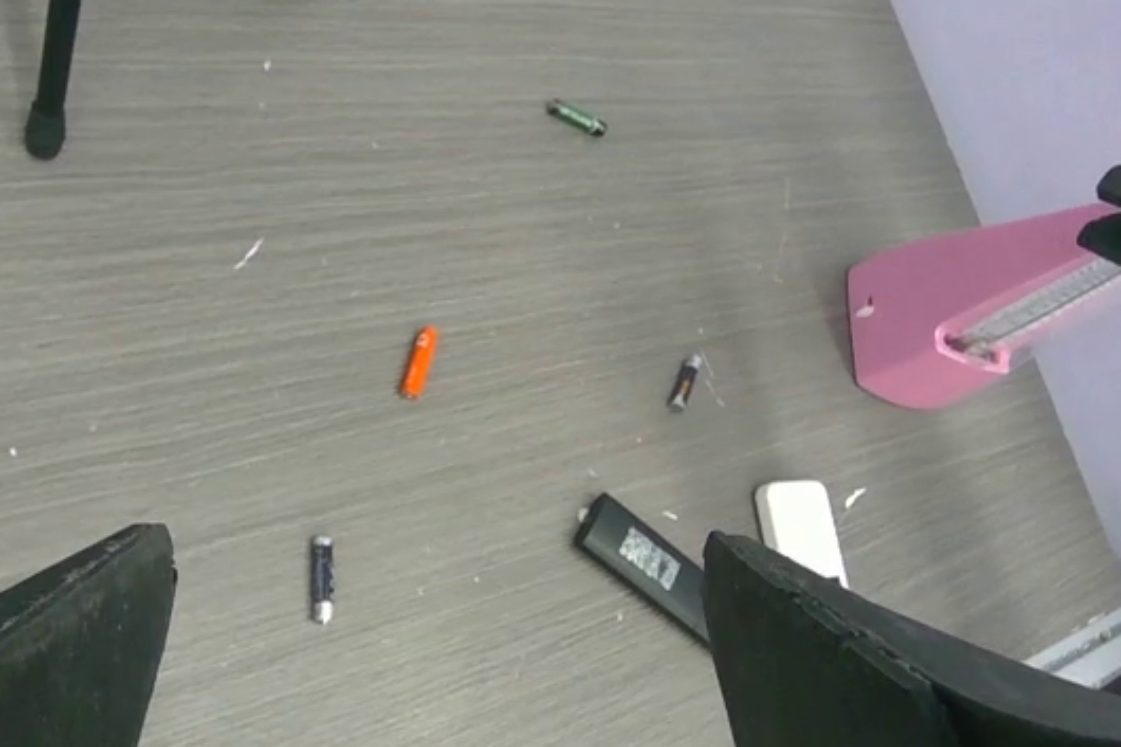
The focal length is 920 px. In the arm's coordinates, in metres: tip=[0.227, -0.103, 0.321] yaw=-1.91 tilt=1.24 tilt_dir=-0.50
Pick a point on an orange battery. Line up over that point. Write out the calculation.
Orange battery: at (428, 333)
Spot straight below the gripper: (154, 674)
Error right in the picture ≈ 0.129 m
Error up in the picture ≈ 0.191 m
Picture right, in the arm's axes = (cos(yaw), sin(yaw)) = (cos(-1.91), sin(-1.91)) = (-0.333, -0.943)
Picture up, in the arm's axes = (-sin(yaw), cos(yaw)) = (0.943, -0.333)
Move = error right × picture right + error up × picture up = 0.129 × (-0.333, -0.943) + 0.191 × (0.943, -0.333) = (0.137, -0.185) m
Target = tip + move = (0.227, -0.103) + (0.137, -0.185) = (0.364, -0.288) m
Distance to move = √(0.137² + (-0.185)²) = 0.230 m
Lined up before the move (within 0.02 m)? 0.230 ≥ 0.02, so no
